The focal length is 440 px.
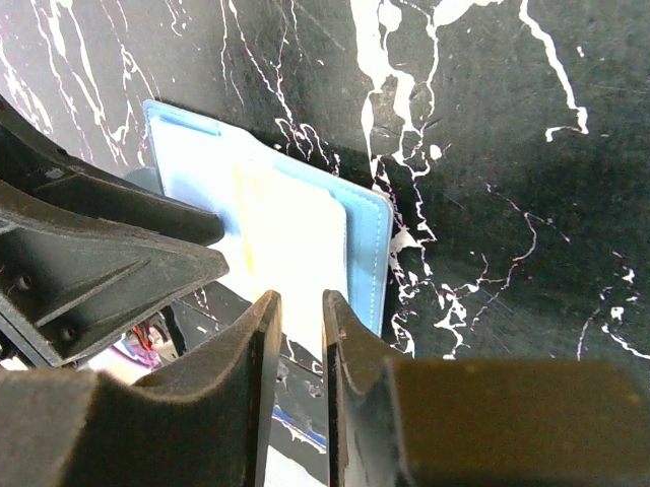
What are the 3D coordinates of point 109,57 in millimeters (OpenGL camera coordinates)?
(-116, 100, -235)

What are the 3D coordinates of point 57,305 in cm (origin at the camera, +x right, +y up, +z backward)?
(-10.8, -2.5, -17.5)

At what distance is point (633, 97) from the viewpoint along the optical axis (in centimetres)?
10.5

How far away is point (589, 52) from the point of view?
0.106 metres

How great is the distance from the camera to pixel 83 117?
0.289 meters

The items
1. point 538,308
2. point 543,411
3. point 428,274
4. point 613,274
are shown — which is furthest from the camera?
point 428,274

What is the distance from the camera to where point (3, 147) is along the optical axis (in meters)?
0.185

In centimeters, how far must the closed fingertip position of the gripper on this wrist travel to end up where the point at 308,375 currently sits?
13.4

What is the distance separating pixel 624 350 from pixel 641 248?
0.037m

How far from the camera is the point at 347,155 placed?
0.167m

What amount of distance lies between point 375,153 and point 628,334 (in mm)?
98

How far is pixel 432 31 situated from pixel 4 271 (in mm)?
170

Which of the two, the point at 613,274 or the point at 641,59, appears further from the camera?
the point at 613,274

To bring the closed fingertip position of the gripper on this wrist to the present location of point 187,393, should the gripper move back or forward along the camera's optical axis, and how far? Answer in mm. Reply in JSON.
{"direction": "back", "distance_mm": 87}

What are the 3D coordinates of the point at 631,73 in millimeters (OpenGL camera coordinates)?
(71, 40, -103)

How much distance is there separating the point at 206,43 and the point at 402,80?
93 millimetres

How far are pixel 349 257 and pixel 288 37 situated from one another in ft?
0.293

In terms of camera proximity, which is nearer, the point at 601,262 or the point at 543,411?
the point at 543,411

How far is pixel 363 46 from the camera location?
14.2 cm

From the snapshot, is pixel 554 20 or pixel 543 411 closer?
pixel 543 411

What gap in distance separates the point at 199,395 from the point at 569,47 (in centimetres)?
11.4

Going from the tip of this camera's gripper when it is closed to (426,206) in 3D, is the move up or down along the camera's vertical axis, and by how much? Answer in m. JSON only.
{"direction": "up", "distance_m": 0.032}

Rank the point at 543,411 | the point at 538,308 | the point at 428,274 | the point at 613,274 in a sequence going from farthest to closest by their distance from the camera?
the point at 428,274 → the point at 538,308 → the point at 613,274 → the point at 543,411

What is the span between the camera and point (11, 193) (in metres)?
0.155

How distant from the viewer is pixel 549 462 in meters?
0.029

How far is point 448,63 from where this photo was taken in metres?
0.128

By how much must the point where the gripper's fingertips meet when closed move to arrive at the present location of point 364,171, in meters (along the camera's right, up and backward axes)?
(0.024, 0.046, -0.016)
